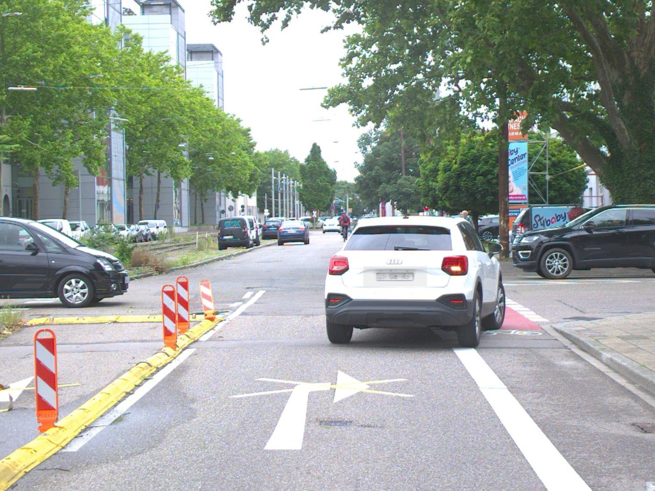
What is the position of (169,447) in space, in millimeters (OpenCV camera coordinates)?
(-1084, 1378, 10276)

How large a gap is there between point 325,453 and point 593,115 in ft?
95.9

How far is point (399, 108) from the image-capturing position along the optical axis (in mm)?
43259

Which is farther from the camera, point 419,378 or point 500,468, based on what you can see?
point 419,378

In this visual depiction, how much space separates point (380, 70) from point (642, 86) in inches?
288

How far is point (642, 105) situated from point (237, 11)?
10.8 metres

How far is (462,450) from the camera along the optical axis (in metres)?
10.1

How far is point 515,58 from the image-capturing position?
37.7 meters

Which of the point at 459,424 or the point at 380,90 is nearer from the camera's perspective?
the point at 459,424

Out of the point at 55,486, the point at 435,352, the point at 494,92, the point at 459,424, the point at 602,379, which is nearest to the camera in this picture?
the point at 55,486

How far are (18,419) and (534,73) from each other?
28423 millimetres

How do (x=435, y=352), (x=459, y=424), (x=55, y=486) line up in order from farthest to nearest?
(x=435, y=352) → (x=459, y=424) → (x=55, y=486)

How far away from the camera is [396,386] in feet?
45.8

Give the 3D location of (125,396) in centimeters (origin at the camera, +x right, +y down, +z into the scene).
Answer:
(-172, 127, 1278)

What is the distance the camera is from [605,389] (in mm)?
13721

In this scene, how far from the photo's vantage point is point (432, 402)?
12.7m

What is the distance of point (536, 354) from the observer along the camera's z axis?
16.9 meters

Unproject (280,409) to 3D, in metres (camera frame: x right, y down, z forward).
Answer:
(-0.38, 1.34, 12.29)

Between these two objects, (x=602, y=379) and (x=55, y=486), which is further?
(x=602, y=379)

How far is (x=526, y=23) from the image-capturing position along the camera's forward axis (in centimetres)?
3414

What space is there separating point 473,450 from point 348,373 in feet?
15.9

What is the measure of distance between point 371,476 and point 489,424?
2.58 meters

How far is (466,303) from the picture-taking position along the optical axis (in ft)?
54.0
